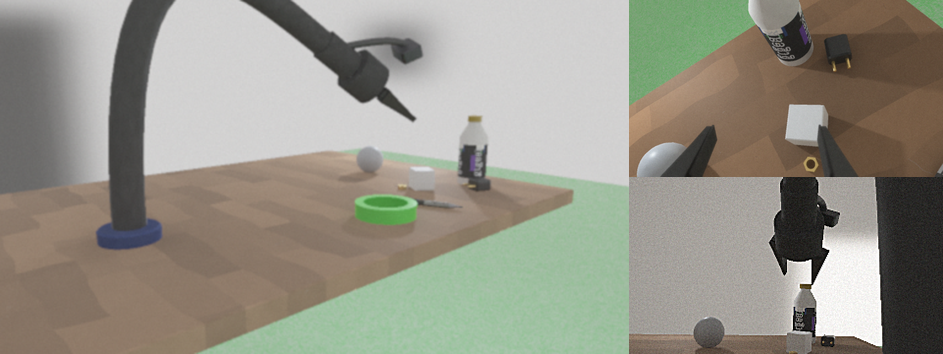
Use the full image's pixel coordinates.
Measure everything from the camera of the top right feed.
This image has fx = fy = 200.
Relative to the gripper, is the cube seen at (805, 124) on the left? No
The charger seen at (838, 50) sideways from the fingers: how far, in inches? Right by 3.3 inches
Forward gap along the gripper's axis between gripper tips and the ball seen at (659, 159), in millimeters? About 85 millimeters
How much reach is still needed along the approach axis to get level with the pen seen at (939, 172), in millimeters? About 45 millimeters
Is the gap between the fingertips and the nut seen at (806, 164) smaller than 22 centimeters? Yes
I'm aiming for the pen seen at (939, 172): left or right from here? Right
